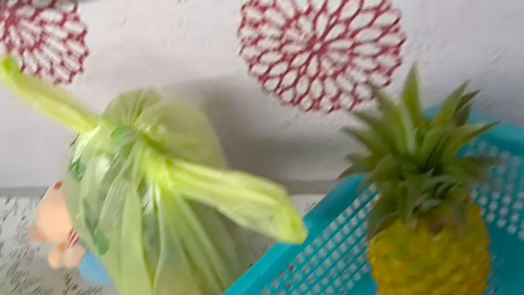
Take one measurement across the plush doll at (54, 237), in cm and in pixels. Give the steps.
True size ~ 9.6 cm
Opposite edges: (41, 199), (65, 266)
Size in the image = sqrt((65 - 41)**2 + (266 - 199)**2) = 71 px
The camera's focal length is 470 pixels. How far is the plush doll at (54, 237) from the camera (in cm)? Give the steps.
Depth = focal length * true size / size in the image = 470 * 9.6 / 71 = 63.5 cm
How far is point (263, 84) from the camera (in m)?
0.551
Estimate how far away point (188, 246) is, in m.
0.407
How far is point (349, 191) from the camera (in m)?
0.435
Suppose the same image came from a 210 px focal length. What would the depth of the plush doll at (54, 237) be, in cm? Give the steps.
Depth = focal length * true size / size in the image = 210 * 9.6 / 71 = 28.4 cm
